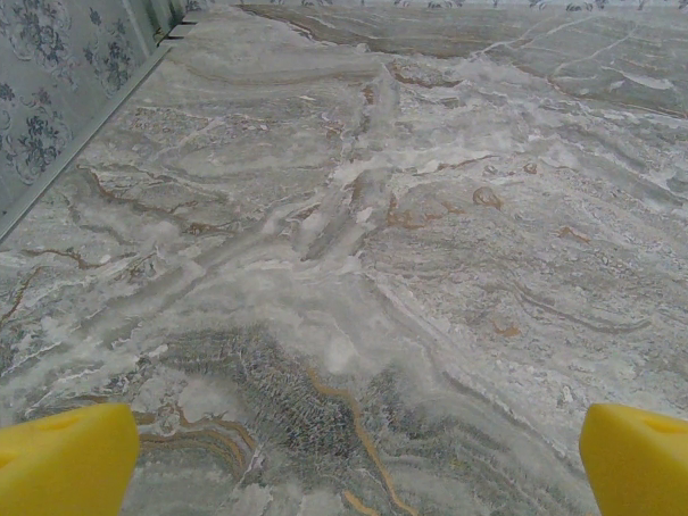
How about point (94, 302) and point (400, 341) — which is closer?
point (400, 341)

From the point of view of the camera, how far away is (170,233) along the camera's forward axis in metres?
0.219

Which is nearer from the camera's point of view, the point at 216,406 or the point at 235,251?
the point at 216,406

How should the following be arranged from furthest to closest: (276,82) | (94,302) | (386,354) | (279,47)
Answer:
(279,47) → (276,82) → (94,302) → (386,354)

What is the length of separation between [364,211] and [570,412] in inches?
4.82

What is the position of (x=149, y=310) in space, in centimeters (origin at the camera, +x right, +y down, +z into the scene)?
(-8.3, 2.3, 19.1)

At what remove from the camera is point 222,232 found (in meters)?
0.217

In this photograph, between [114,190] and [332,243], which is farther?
[114,190]

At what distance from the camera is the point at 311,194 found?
230 mm

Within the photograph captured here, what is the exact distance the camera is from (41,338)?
0.186 meters

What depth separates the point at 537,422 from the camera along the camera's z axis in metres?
0.150

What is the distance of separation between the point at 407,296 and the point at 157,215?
13.4 cm

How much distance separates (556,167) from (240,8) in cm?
30.6

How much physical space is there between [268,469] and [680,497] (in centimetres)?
11.6

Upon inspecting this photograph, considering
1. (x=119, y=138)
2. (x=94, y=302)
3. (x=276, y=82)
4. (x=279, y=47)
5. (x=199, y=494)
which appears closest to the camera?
(x=199, y=494)

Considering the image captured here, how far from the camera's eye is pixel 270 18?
0.369 metres

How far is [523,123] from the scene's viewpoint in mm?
256

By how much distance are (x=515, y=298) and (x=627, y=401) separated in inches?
2.08

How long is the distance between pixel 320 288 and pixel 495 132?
0.464 feet

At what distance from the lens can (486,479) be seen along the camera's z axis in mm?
140

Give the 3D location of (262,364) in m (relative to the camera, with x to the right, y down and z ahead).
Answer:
(-0.031, 0.041, 0.171)

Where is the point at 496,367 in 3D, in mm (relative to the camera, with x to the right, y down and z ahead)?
(56, 41, 163)

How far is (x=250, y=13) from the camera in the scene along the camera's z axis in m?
0.381
